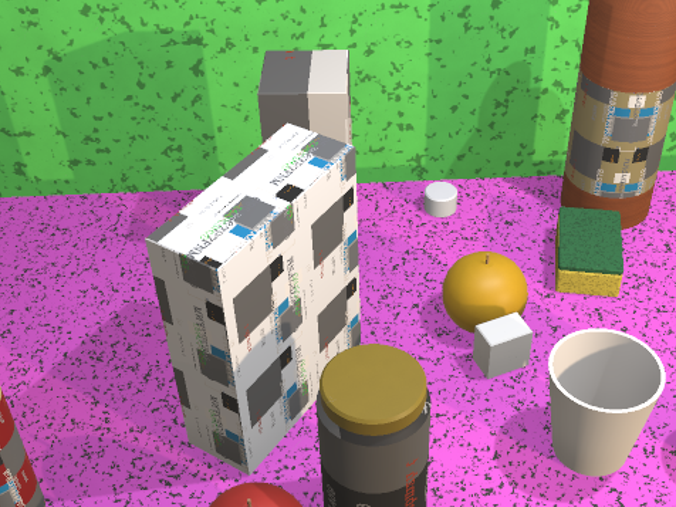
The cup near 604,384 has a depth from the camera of 760 mm.
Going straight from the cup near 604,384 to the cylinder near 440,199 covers 283 mm.
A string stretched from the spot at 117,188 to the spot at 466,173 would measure 404 mm.
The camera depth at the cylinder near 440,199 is 972 mm.
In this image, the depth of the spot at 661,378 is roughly 698 mm.
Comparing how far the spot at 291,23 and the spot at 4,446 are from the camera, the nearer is the spot at 4,446.
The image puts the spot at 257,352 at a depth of 697 mm.
